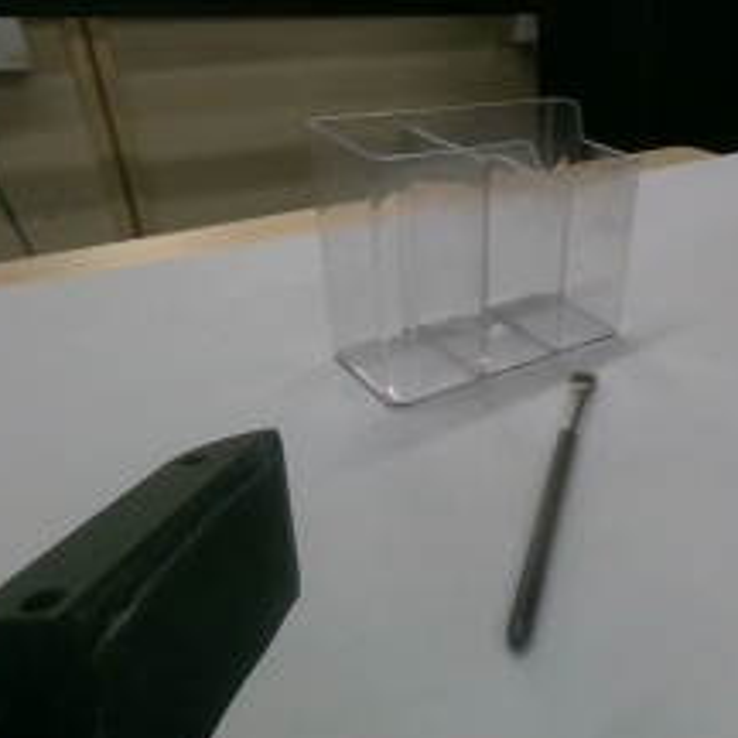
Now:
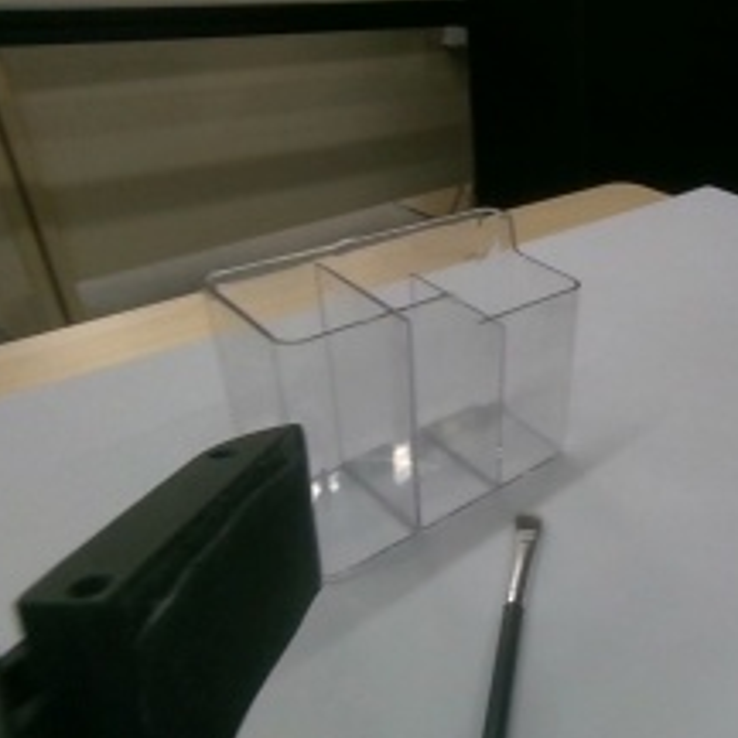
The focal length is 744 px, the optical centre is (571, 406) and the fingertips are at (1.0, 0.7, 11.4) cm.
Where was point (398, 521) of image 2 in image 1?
[464, 369]
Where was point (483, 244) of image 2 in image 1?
[555, 131]
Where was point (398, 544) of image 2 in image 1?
[463, 387]
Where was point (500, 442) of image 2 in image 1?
[559, 322]
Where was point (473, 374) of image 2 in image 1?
[537, 261]
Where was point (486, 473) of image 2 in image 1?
[546, 342]
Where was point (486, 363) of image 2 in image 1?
[550, 252]
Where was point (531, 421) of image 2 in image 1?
[588, 309]
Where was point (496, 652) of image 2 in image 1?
[550, 467]
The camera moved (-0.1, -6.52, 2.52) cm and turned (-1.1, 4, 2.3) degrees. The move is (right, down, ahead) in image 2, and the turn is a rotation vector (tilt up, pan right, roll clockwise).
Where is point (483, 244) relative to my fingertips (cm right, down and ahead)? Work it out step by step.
Same point in image 1: (555, 131)
Lens distortion: small
With the camera's turn undone = (555, 131) rotated by (1.1, -4, -2.3) degrees = (491, 115)
Parallax in y = 115 - 244 = -129 px
Pixels from centre = 115 - 406 = -291 px
Depth = (focal length × move down - pixels from centre × move ahead) / parallax = (744 × (-6.52) - (-291) × 2.52) / (-129) = (-4850.88 - (-733.32)) / (-129) = -4117.56 / (-129) = 31.9 cm
Right of the camera = (x - centre x) × depth / focal length = (483 - 571) × 31.9 / 744 = -3.8 cm
Down from the camera = (y - centre y) × depth / focal length = (244 - 406) × 31.9 / 744 = -6.9 cm
Offset = (right, down, depth) - fingertips = (-3.8, -6.9, 31.9) - (1.0, 0.7, 11.4) = (-4.8, -7.6, 20.5) cm
Between the fingers? no
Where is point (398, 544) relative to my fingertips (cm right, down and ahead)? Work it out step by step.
Same point in image 1: (463, 387)
Lens distortion: small
With the camera's turn undone = (463, 387) rotated by (1.1, -4, -2.3) degrees = (408, 378)
Parallax in y = 378 - 544 = -166 px
Pixels from centre = 378 - 406 = -28 px
Depth = (focal length × move down - pixels from centre × move ahead) / parallax = (744 × (-6.52) - (-28) × 2.52) / (-166) = (-4850.88 - (-70.56)) / (-166) = -4780.32 / (-166) = 28.8 cm
Right of the camera = (x - centre x) × depth / focal length = (398 - 571) × 28.8 / 744 = -6.7 cm
Down from the camera = (y - centre y) × depth / focal length = (544 - 406) × 28.8 / 744 = 5.3 cm
Offset = (right, down, depth) - fingertips = (-6.7, 5.3, 28.8) - (1.0, 0.7, 11.4) = (-7.7, 4.6, 17.4) cm
Between the fingers? no
